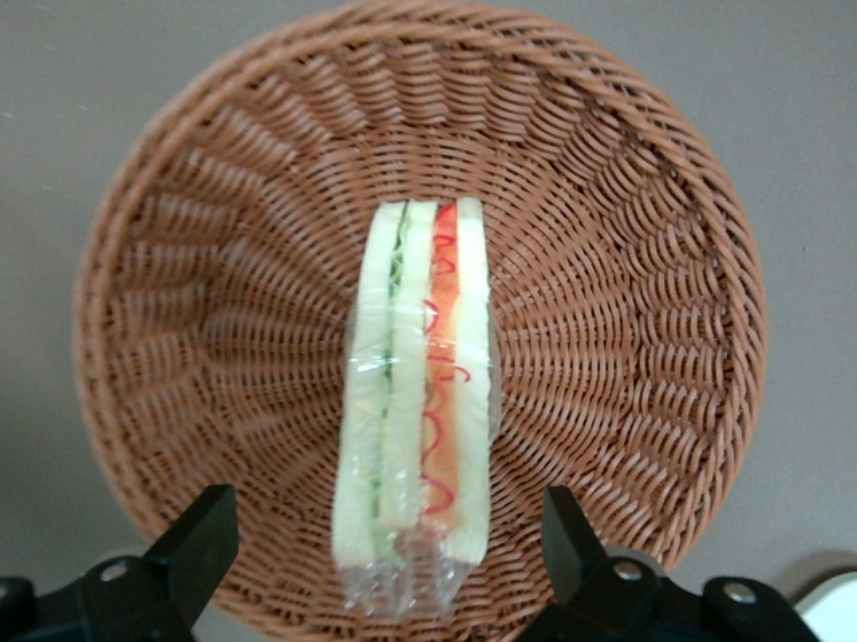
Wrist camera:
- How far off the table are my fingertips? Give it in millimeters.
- approximately 115 mm
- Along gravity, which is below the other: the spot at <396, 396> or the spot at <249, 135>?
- the spot at <249, 135>
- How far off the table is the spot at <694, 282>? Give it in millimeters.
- approximately 43 mm
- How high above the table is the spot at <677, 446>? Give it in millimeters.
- approximately 41 mm
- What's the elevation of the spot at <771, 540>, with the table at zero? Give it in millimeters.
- approximately 0 mm
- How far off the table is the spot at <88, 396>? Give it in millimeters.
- approximately 52 mm
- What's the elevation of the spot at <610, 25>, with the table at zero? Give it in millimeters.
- approximately 0 mm
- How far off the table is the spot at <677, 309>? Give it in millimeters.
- approximately 32 mm
